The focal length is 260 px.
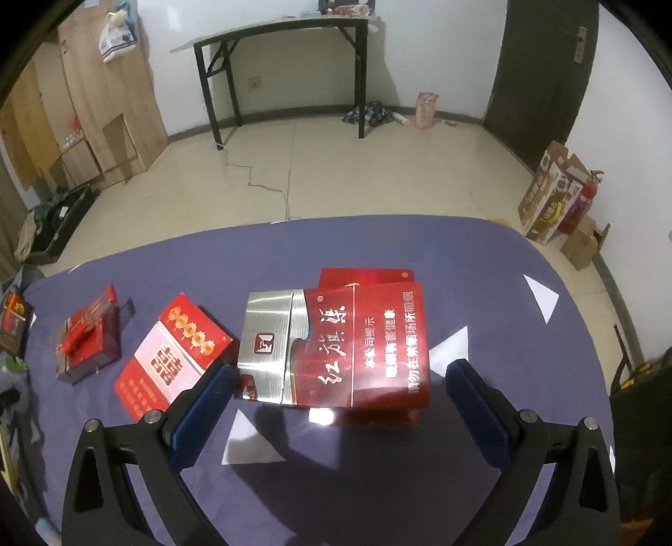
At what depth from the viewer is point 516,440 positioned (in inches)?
2.15

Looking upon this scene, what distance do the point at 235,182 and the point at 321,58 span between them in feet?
3.743

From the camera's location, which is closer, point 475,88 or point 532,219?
point 532,219

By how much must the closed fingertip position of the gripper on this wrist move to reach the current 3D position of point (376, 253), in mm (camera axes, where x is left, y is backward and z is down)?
(-30, -88, -59)

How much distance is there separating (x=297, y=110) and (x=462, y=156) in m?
1.239

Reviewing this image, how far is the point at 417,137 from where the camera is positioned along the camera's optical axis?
154.5cm

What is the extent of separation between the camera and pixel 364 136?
1502 millimetres

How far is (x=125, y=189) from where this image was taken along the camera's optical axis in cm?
124.4

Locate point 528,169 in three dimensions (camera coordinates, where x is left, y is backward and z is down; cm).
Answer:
(-142.2, -144.4, -82.7)

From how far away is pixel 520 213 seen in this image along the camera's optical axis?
45.27 inches

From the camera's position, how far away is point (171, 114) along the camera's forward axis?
1396mm

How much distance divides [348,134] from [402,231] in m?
1.583

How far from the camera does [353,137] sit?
4.919 ft

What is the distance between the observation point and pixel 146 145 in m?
1.296

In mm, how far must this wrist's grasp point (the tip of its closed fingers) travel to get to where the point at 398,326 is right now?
34

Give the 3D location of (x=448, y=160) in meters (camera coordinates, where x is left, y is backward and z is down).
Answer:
(-0.680, -1.399, -0.742)

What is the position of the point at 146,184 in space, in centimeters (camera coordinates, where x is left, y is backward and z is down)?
(122.9, -126.0, -61.8)

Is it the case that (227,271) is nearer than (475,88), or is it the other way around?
(227,271)

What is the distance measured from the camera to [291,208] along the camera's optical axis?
3.652ft

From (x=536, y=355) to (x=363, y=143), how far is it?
157.3 centimetres

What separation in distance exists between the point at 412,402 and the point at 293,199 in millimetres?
1140

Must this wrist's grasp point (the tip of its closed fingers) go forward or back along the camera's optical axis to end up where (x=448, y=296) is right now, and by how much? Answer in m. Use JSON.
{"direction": "forward", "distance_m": 0.066}

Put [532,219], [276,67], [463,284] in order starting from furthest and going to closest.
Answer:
[276,67]
[532,219]
[463,284]

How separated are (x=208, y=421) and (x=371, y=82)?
83.91 inches

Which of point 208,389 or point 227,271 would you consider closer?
point 208,389

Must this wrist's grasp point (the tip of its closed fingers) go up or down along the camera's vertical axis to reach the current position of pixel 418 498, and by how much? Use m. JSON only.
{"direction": "down", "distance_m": 0.104}

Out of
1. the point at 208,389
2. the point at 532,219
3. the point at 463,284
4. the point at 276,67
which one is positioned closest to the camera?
the point at 208,389
